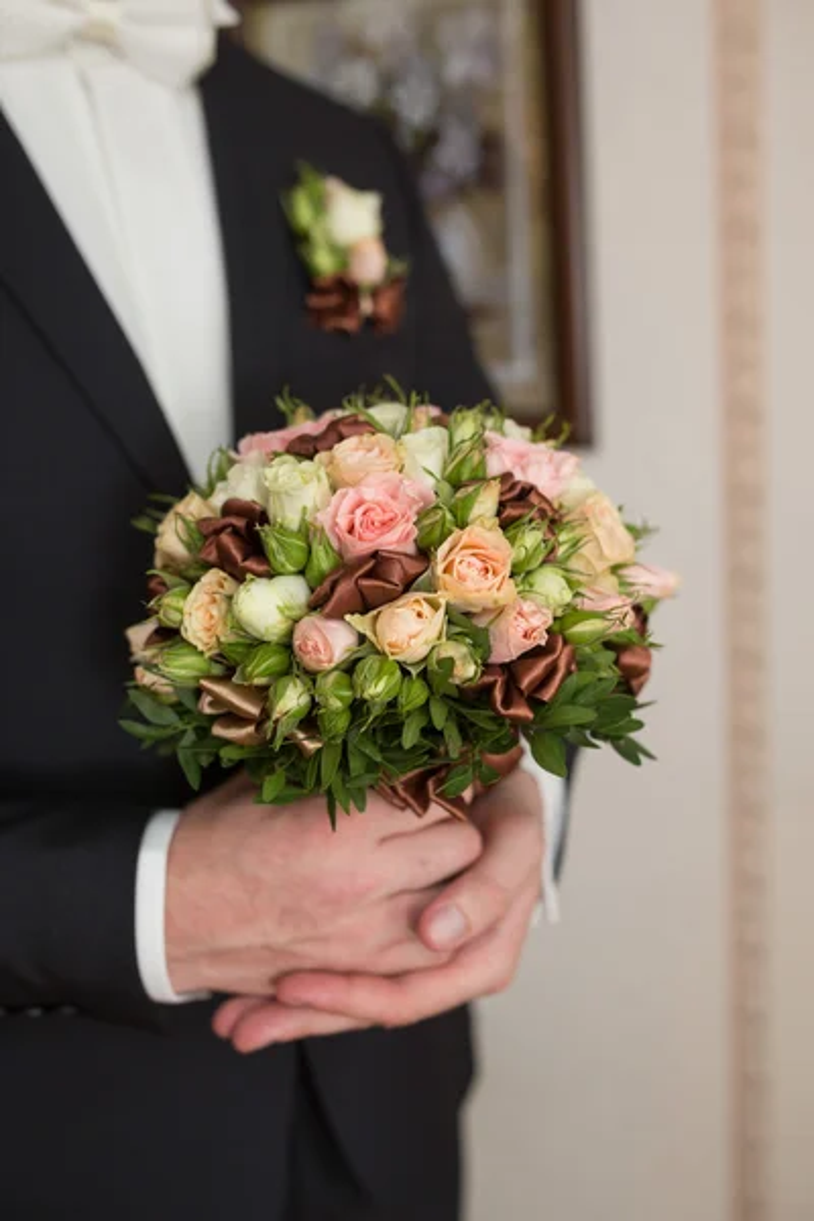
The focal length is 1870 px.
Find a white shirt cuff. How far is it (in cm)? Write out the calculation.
Pixel: (155, 910)
Endpoints: (153, 815), (159, 1004)
Size in pixels = sqrt((159 - 153)^2 + (1004 - 815)^2) = 189 px
True size ≈ 8.4 cm
Distance from the camera = focal length * true size / size in pixels = 1870 * 8.4 / 189 = 83.1 cm
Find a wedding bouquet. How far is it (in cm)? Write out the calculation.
Pixel: (391, 607)
Endpoints: (131, 631), (676, 583)
Size in pixels = sqrt((676 - 131)^2 + (631 - 583)^2) = 547 px
True size ≈ 22.0 cm
Distance from the camera = focal length * true size / size in pixels = 1870 * 22.0 / 547 = 75.2 cm
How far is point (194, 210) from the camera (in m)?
0.955
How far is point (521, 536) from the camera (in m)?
0.744
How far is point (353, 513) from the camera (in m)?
0.735
